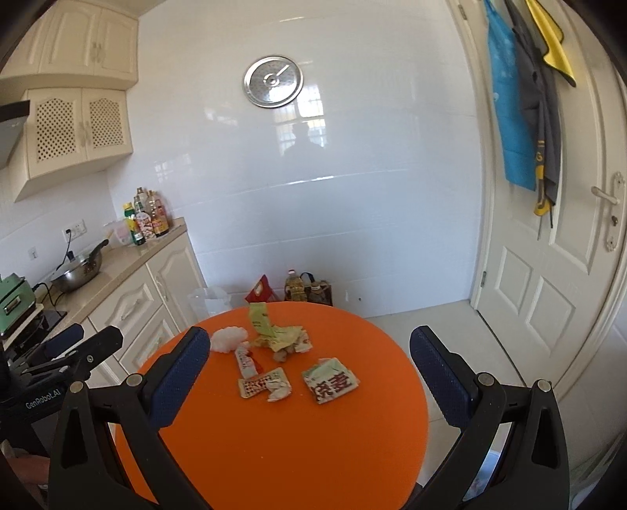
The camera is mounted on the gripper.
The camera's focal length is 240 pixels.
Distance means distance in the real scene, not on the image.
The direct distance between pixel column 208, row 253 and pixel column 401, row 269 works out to 3.8 ft.
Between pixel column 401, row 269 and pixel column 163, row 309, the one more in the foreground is pixel column 163, row 309.
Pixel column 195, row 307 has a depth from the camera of 4.1 ft.
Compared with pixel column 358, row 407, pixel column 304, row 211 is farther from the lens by 3.1 ft.
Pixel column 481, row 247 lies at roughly 4.1 ft from the camera.
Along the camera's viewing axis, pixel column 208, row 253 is 4.5 ft out.
